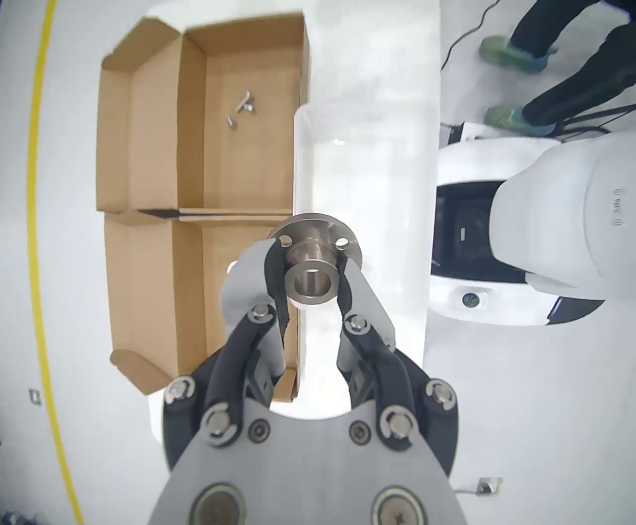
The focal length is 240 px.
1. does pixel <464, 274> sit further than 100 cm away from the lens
No.
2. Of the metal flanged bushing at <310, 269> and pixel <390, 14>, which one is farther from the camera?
Pixel <390, 14>.
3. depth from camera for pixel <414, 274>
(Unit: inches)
16.6 in.
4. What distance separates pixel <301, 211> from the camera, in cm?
37.8 cm.
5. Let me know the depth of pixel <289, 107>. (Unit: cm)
42.9 cm.
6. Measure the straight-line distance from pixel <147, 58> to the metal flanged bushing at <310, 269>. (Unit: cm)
62.4 cm.
